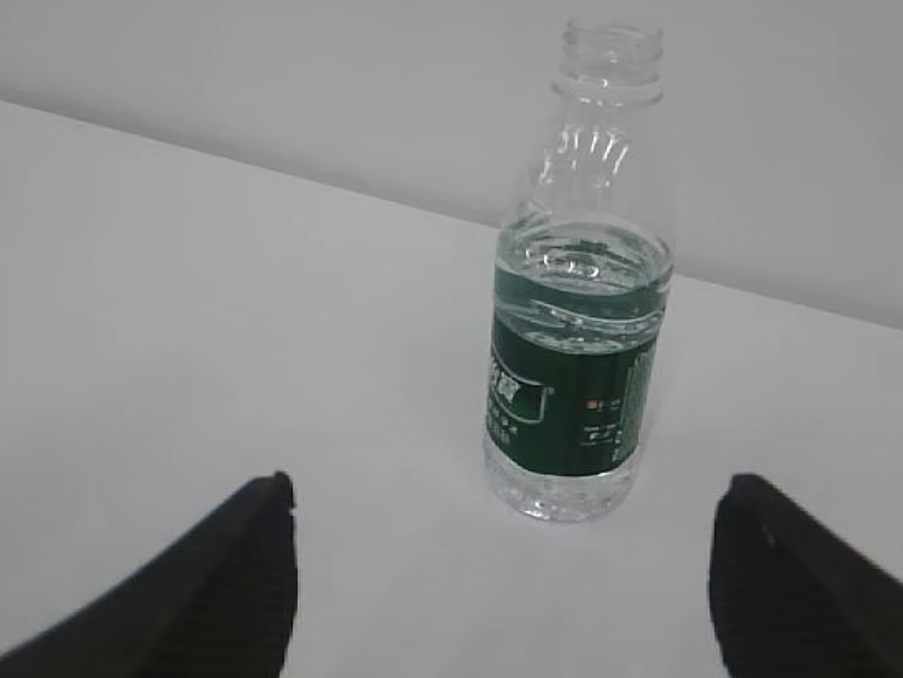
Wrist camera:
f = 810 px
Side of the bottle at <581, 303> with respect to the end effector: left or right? Right for the bottle at <581, 303>.
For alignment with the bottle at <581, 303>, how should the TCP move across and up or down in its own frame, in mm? The gripper should go 28 mm right and 22 mm down.
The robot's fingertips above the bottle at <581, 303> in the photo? No.
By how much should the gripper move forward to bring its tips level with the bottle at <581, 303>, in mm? I'd say 139 mm.
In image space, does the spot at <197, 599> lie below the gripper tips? Yes.
